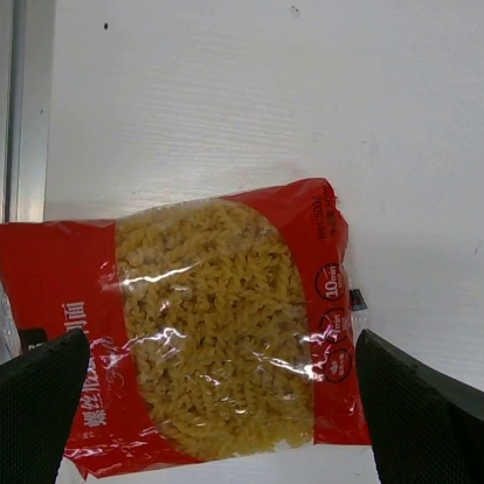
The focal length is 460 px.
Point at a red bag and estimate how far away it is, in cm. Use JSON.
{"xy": [209, 304], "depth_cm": 26.1}
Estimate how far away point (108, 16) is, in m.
0.291
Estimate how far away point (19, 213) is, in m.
0.316
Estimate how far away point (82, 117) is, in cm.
29.7
